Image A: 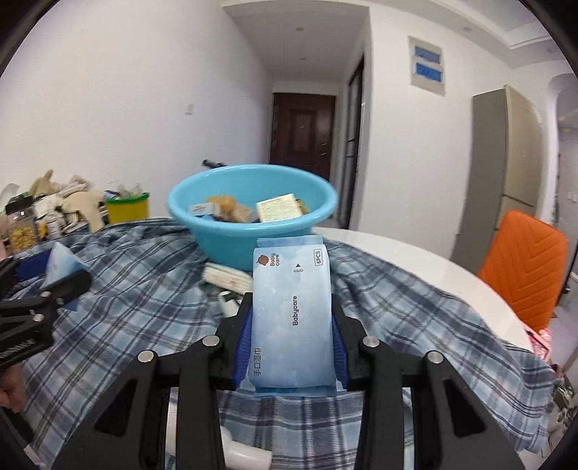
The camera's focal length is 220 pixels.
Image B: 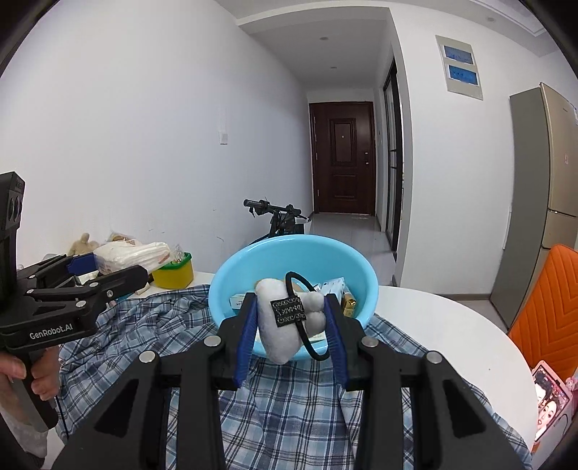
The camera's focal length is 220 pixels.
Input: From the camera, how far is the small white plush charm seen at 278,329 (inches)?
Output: 4.0
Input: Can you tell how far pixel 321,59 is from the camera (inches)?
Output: 84.1
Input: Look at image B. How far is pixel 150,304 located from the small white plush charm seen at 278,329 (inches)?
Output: 21.9
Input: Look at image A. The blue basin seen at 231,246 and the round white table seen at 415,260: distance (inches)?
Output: 16.2
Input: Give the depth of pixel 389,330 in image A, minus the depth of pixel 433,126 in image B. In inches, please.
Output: -34.3
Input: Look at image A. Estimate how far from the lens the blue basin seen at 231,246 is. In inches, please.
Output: 12.5
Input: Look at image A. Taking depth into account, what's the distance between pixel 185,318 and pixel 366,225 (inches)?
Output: 63.1
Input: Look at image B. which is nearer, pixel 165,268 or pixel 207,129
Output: pixel 165,268
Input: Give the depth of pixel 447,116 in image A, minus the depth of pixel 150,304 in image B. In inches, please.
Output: 27.7
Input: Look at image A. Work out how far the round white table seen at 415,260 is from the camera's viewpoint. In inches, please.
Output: 18.2
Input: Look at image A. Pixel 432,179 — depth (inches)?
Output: 56.2
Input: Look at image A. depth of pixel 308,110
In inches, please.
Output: 144.5
